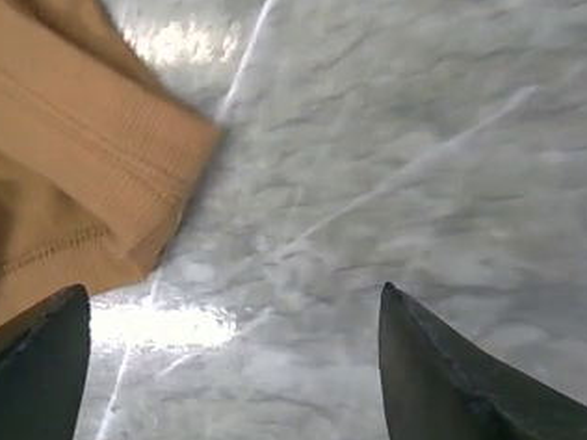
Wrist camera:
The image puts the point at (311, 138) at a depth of 23.0 cm.
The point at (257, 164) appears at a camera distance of 23.2 cm.
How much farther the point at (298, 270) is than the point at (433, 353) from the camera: 12.9 cm.
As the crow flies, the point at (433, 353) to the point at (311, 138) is 13.2 cm.
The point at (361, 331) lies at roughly 23.6 cm from the camera.
